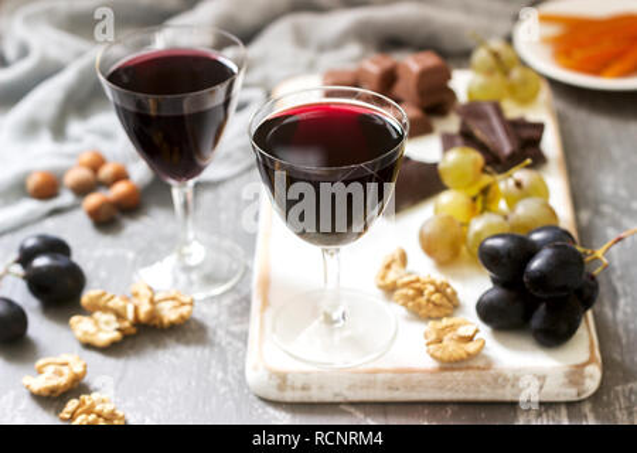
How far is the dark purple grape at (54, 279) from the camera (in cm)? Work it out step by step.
Edges: (23, 279), (86, 280)
Physical size ≈ 3.1 cm
Apparent size = √((86 - 23)² + (280 - 279)²) = 63 px
Focal length ≈ 1350 px
Distance from the camera = focal length × physical size / apparent size = 1350 × 3.1 / 63 = 66.4 cm
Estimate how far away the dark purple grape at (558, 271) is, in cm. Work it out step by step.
Edges: (524, 270), (585, 270)
Physical size ≈ 2.8 cm
Apparent size = 585 - 524 = 61 px
Distance from the camera = focal length × physical size / apparent size = 1350 × 2.8 / 61 = 62.0 cm
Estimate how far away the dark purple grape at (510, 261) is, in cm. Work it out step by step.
Edges: (477, 251), (536, 251)
Physical size ≈ 2.8 cm
Apparent size = 536 - 477 = 59 px
Distance from the camera = focal length × physical size / apparent size = 1350 × 2.8 / 59 = 64.1 cm
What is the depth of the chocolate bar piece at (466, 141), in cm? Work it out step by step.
Edges: (441, 144), (497, 160)
Physical size ≈ 3.4 cm
Apparent size = √((497 - 441)² + (160 - 144)²) = 58 px
Distance from the camera = focal length × physical size / apparent size = 1350 × 3.4 / 58 = 79.1 cm
